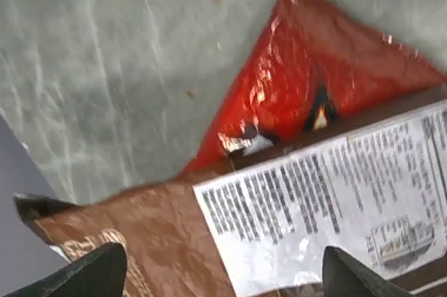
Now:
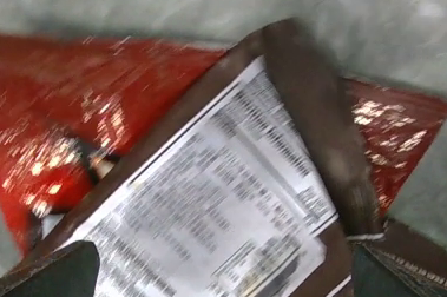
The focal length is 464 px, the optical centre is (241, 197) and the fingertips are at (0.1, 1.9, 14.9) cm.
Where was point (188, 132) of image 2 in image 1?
[400, 120]
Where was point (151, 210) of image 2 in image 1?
[353, 163]
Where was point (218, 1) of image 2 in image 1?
out of view
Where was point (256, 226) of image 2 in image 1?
[414, 209]
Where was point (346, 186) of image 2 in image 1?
out of view
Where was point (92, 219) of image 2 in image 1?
[308, 151]
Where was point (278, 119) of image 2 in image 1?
out of view
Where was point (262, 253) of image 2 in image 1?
[410, 230]
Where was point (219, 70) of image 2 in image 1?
[439, 89]
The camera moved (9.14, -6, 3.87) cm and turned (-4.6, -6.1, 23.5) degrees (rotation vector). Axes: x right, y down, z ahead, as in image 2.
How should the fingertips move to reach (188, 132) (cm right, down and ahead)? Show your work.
In image 1: (400, 120)
Lens distortion: small
With the camera's turn undone = (400, 120) rotated by (4.6, 6.1, -23.5) degrees = (405, 7)
Parallax in x = 405 - 188 = 217 px
Pixels from centre = 405 - 241 = 164 px
Depth = (focal length * move right - pixels from centre * move ahead) / parallax = (464 * 9.14 - 164 * 3.87) / 217 = (4240.96 - 634.68) / 217 = 3606.28 / 217 = 16.6 cm
Right of the camera = (x - centre x) * depth / focal length = (188 - 241) * 16.6 / 464 = -1.9 cm
Down from the camera = (y - centre y) * depth / focal length = (132 - 197) * 16.6 / 464 = -2.3 cm
From the fingertips = (right, down, depth) - fingertips = (-1.9, -2.3, 16.6) - (0.1, 1.9, 14.9) = (-2.0, -4.2, 1.7) cm
If I closed now, would that point be between the fingertips? no
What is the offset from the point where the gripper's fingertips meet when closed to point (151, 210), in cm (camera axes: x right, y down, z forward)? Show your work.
In image 1: (353, 163)
Lens distortion: small
With the camera's turn undone = (353, 163) rotated by (4.6, 6.1, -23.5) degrees = (375, 71)
Parallax in x = 375 - 151 = 224 px
Pixels from centre = 375 - 241 = 134 px
Depth = (focal length * move right - pixels from centre * move ahead) / parallax = (464 * 9.14 - 134 * 3.87) / 224 = (4240.96 - 518.58) / 224 = 3722.38 / 224 = 16.6 cm
Right of the camera = (x - centre x) * depth / focal length = (151 - 241) * 16.6 / 464 = -3.2 cm
Down from the camera = (y - centre y) * depth / focal length = (210 - 197) * 16.6 / 464 = 0.5 cm
From the fingertips = (right, down, depth) - fingertips = (-3.2, 0.5, 16.6) - (0.1, 1.9, 14.9) = (-3.3, -1.4, 1.7) cm
If I closed now, would that point be between the fingertips? no
